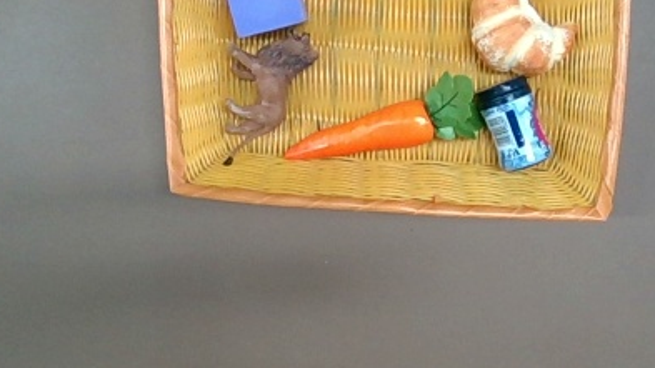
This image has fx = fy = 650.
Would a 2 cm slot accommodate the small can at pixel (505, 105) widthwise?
no
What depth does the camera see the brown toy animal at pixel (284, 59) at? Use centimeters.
~58.5 cm
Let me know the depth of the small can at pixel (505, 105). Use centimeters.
~57.0 cm
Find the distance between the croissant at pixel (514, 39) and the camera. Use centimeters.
~55.9 cm
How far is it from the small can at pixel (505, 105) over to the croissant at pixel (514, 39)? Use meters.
~0.058 m
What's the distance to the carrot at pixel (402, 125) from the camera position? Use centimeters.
~58.5 cm
